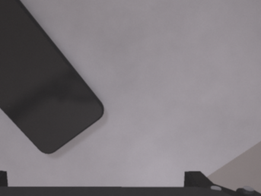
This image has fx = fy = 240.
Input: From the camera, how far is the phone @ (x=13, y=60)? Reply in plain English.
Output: The estimated depth of the phone @ (x=13, y=60) from the camera is 8.1 inches.
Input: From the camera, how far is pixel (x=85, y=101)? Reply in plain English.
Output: The estimated depth of pixel (x=85, y=101) from the camera is 8.7 inches.
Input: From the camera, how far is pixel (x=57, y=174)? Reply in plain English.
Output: The estimated depth of pixel (x=57, y=174) from the camera is 9.6 inches.
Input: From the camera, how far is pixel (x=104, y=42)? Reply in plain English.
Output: The estimated depth of pixel (x=104, y=42) from the camera is 8.6 inches.
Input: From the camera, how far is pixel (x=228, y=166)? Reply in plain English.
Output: The estimated depth of pixel (x=228, y=166) from the camera is 42.0 inches.
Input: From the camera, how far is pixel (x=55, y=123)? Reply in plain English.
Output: The estimated depth of pixel (x=55, y=123) from the camera is 8.8 inches.
